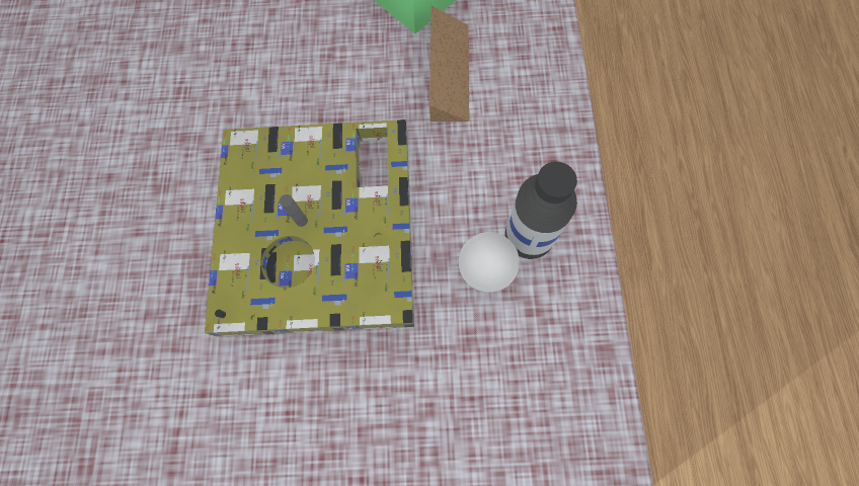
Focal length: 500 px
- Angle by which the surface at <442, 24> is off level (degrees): 36
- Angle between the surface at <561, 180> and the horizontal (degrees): 0
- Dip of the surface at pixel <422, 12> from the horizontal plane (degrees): 90
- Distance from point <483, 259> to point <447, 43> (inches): 11
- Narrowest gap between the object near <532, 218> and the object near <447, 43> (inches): 5
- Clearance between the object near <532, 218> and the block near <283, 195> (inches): 4
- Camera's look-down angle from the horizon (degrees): 72
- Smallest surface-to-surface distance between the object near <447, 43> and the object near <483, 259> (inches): 6
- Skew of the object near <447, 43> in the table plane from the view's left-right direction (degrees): 89
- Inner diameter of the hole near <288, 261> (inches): 2
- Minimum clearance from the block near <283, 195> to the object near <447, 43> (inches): 1
